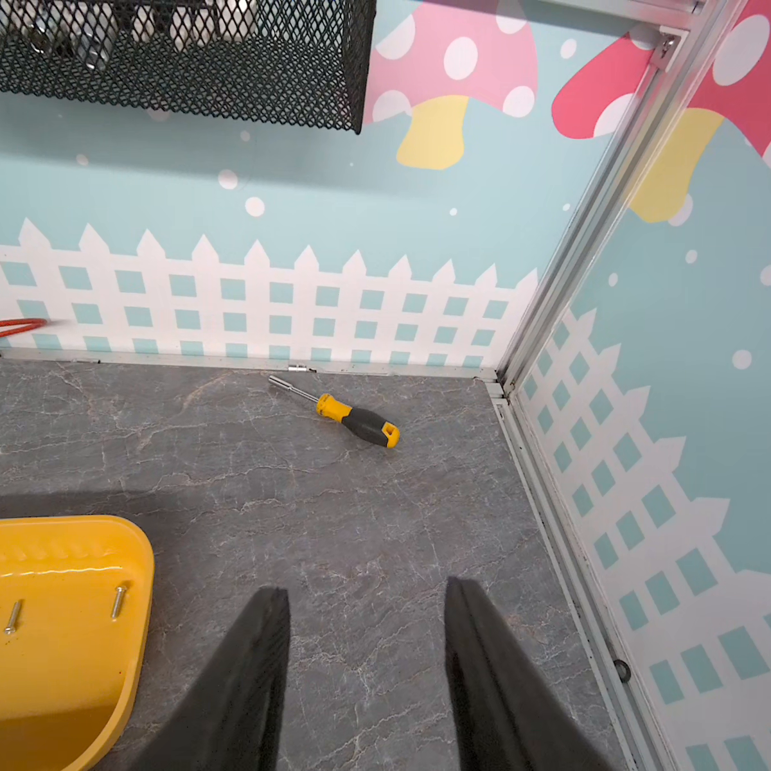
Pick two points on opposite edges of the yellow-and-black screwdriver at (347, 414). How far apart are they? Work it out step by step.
Physical size ≈ 19.3 cm
Endpoints: (270, 376), (398, 440)
Size in the image = √((398 − 270)² + (440 − 376)²) = 143 px
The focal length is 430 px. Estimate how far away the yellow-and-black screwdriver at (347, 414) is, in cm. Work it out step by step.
Depth = focal length × physical size / size in the image = 430 × 19.3 / 143 = 58.0 cm
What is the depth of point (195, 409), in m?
0.534
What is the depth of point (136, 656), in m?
0.308
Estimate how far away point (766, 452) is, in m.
0.346
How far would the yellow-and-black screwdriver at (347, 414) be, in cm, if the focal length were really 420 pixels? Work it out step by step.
Depth = focal length × physical size / size in the image = 420 × 19.3 / 143 = 56.7 cm
